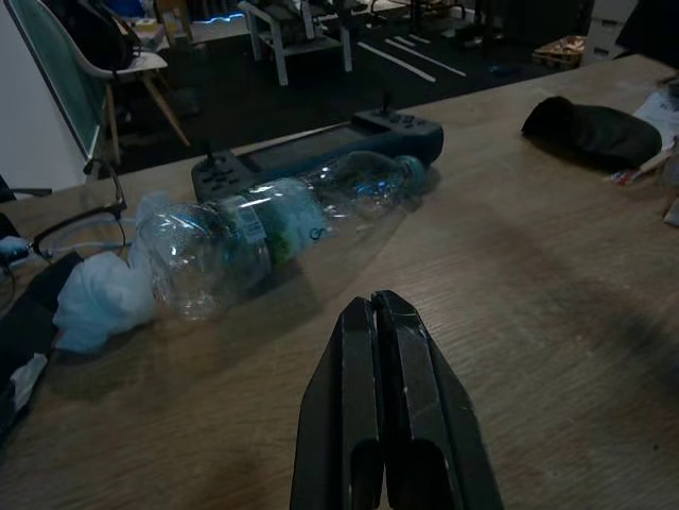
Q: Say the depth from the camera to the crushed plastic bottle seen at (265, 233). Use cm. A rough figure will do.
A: 24
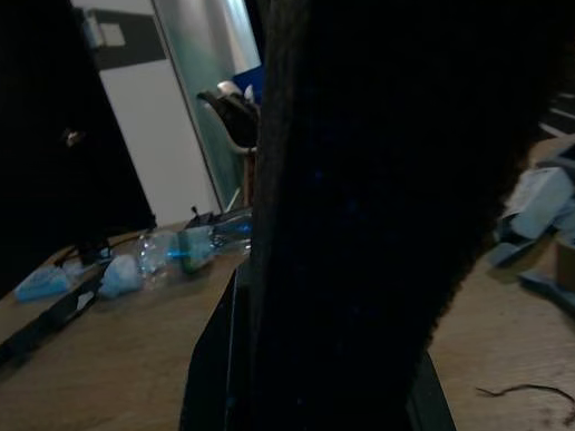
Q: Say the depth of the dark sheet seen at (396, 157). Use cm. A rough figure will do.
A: 5
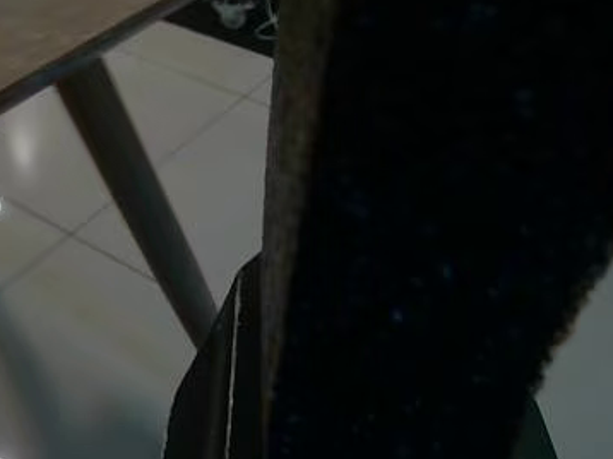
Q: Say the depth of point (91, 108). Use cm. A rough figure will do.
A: 53
